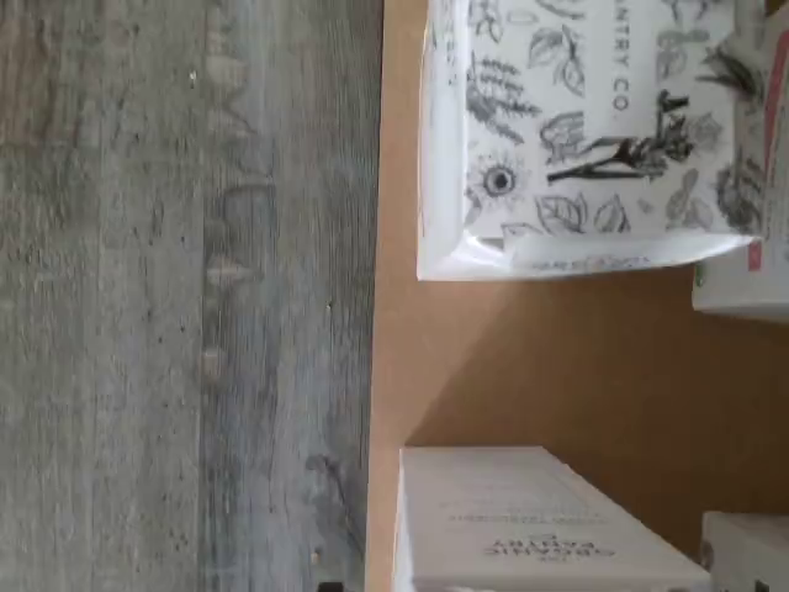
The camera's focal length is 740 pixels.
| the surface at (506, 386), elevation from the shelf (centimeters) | 0 |
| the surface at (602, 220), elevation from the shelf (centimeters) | 19 |
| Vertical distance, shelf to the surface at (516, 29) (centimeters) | 18 |
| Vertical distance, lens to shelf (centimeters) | 34 |
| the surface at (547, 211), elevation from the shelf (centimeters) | 19 |
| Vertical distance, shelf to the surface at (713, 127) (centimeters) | 19 |
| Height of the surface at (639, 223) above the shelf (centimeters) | 19 |
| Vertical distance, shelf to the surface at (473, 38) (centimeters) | 18 |
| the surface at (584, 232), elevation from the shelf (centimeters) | 19 |
